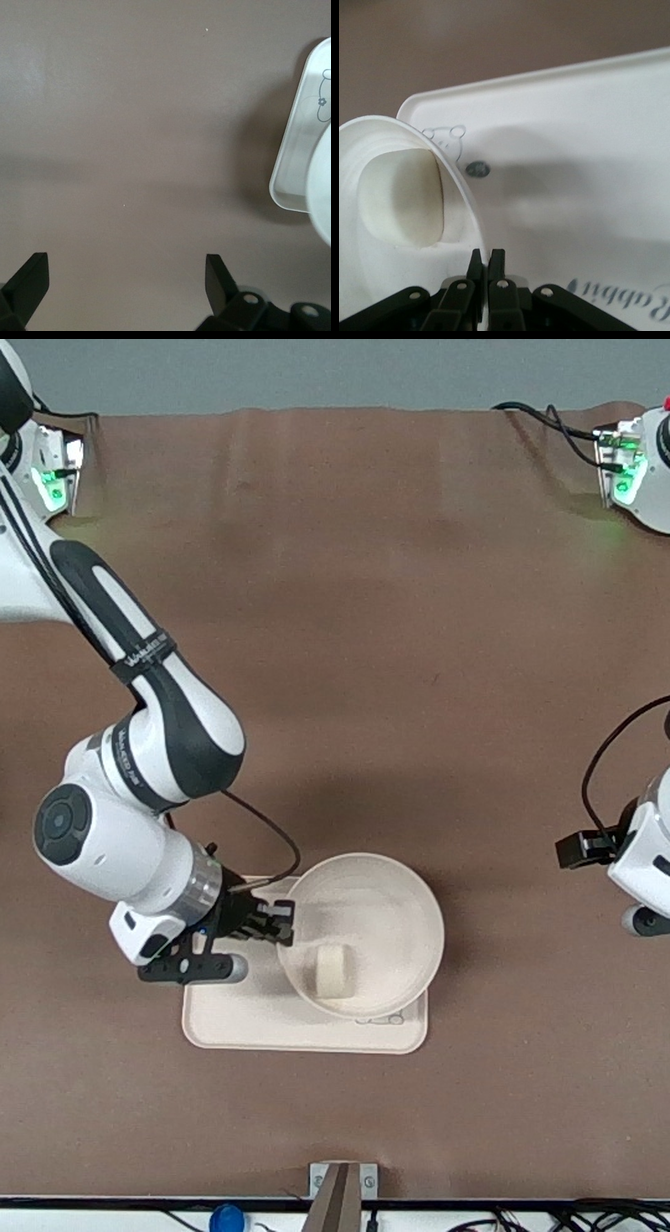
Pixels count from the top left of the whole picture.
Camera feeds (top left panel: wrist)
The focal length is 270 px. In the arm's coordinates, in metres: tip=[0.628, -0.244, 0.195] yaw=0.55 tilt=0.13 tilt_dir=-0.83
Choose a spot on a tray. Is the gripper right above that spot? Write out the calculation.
Tray: at (294, 159)
Where the gripper would land: (132, 182)
Offset right in the image ≈ 0.218 m
Offset up in the image ≈ 0.030 m
Image right, in the arm's axes = (cos(yaw), sin(yaw)) = (cos(0.55), sin(0.55)) = (0.853, 0.523)
Image up, in the arm's axes = (-sin(yaw), cos(yaw)) = (-0.523, 0.853)
Move = offset right * image right + offset up * image up = 0.218 * (0.853, 0.523) + 0.030 * (-0.523, 0.853) = (0.170, 0.140) m
New position = tip + move = (0.628, -0.244) + (0.170, 0.140) = (0.798, -0.104) m
Length of the move = sqrt(0.170^2 + 0.140^2) = 0.220 m
Lined up (within 0.02 m)? 0.220 >= 0.02, so no
